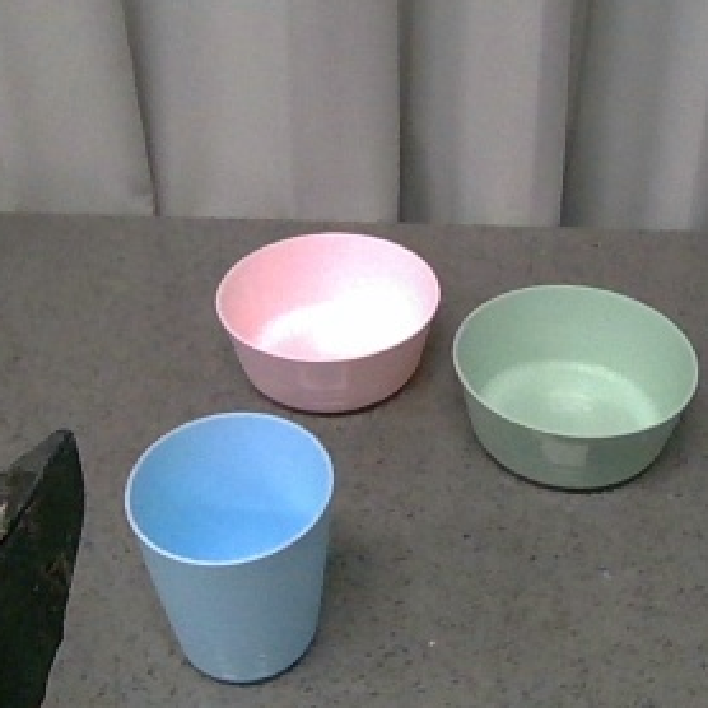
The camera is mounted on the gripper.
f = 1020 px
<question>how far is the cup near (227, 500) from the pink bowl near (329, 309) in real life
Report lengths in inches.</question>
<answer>7.8in.</answer>
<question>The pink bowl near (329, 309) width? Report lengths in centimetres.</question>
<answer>11.3cm.</answer>
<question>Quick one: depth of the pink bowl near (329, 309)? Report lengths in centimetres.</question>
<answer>60.0cm.</answer>
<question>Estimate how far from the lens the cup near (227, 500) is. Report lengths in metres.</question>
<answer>0.414m.</answer>
